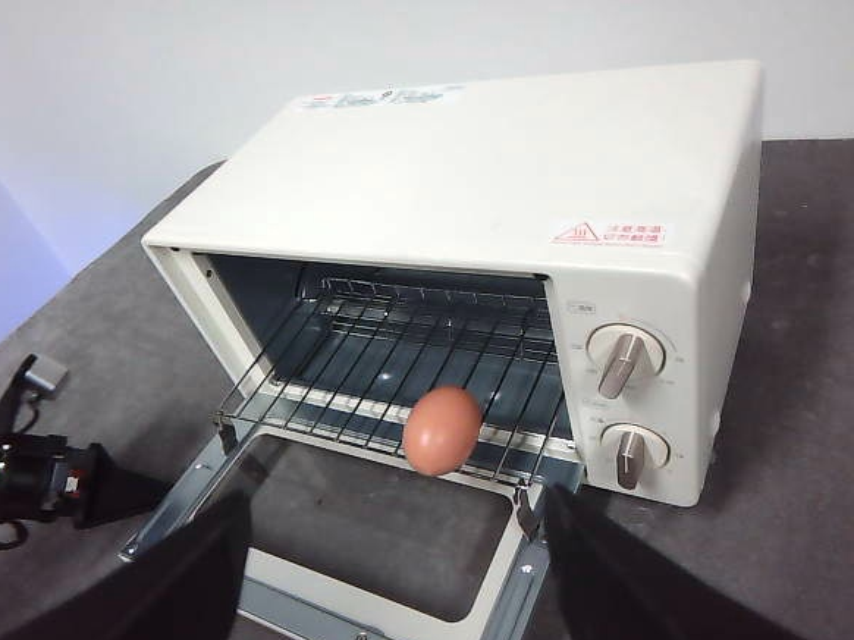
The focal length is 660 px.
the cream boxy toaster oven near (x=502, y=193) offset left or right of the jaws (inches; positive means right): +2
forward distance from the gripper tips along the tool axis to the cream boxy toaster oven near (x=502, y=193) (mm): 265
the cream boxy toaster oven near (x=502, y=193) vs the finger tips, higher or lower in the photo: higher
